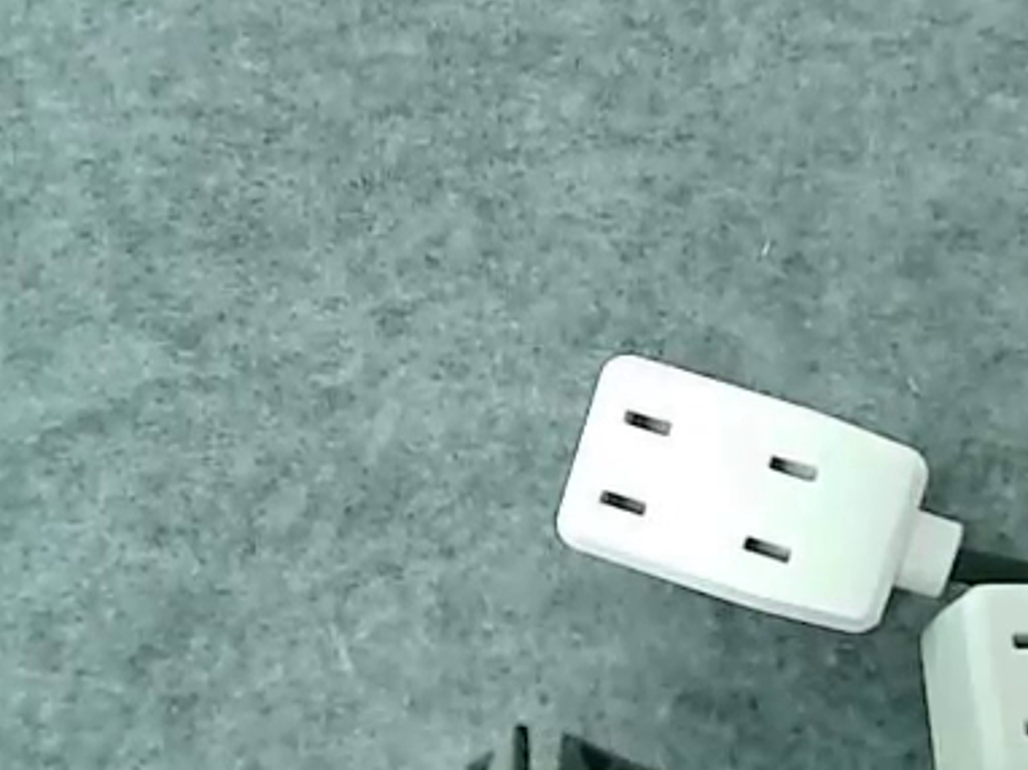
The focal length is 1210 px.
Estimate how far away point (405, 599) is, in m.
0.191
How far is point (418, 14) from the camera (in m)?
0.240
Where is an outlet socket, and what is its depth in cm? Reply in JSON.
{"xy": [738, 494], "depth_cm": 17.1}
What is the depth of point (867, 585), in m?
0.170
